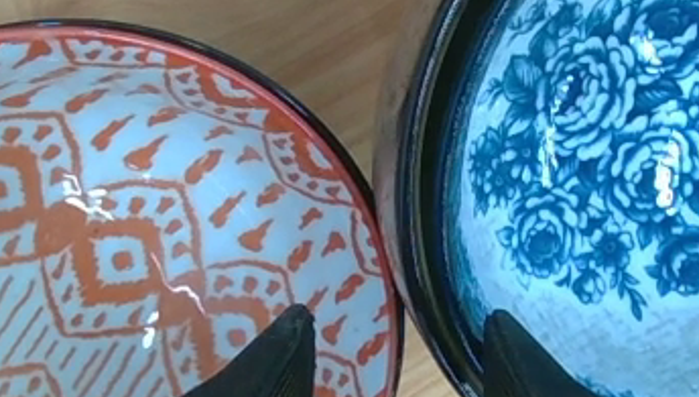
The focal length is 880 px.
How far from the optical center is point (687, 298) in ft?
0.65

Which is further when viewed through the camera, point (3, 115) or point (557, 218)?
point (557, 218)

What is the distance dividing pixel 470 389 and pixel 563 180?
0.07 m

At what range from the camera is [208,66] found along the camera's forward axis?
0.15m

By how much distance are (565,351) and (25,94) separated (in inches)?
4.62

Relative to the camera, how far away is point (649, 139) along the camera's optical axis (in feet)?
0.65

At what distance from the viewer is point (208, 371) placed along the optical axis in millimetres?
201

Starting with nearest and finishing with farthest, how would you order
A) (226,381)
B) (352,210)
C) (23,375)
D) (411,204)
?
(226,381)
(411,204)
(352,210)
(23,375)

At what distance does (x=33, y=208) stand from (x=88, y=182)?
12 mm

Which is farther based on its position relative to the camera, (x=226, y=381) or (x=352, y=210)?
(x=352, y=210)

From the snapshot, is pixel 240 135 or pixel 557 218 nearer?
pixel 240 135

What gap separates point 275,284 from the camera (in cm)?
19.4

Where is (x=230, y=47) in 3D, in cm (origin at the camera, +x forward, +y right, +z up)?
(23.4, -3.1, 3.9)

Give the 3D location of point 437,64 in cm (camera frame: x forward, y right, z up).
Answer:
(13.4, 1.4, 2.0)

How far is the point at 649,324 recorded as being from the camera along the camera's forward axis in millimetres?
194

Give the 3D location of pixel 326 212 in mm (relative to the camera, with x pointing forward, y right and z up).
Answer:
(168, -4, -3)

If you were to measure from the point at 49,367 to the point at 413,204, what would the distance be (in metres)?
0.10

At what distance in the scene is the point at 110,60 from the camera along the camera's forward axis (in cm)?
14.7

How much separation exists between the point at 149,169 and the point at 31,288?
36 mm

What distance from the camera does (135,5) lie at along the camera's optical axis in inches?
8.99

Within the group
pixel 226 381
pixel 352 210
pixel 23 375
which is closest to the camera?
pixel 226 381

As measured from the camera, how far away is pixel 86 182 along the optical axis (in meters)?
0.19

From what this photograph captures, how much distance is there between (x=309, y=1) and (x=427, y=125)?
0.11 meters
